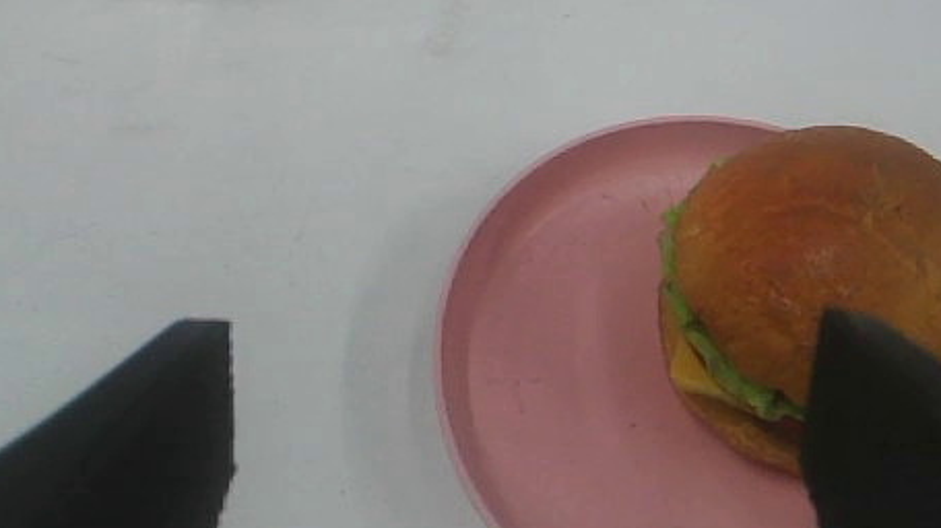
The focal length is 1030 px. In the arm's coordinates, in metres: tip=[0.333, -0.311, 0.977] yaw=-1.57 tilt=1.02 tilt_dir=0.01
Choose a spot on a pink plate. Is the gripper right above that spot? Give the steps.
Pink plate: pixel (572, 380)
Where the gripper would land: below the picture
Error right in the picture ≈ 0.023 m
Error up in the picture ≈ 0.107 m
Picture right, in the arm's axes = (cos(yaw), sin(yaw)) = (cos(-1.57), sin(-1.57)) = (0.001, -1.000)
Picture up, in the arm's axes = (-sin(yaw), cos(yaw)) = (1.000, 0.001)
Move = error right × picture right + error up × picture up = 0.023 × (0.001, -1.000) + 0.107 × (1.000, 0.001) = (0.107, -0.023) m
Target = tip + move = (0.333, -0.311) + (0.107, -0.023) = (0.440, -0.334) m
Distance to move = √(0.107² + (-0.023)²) = 0.109 m
Lined up (within 0.02 m)? 0.109 ≥ 0.02, so no
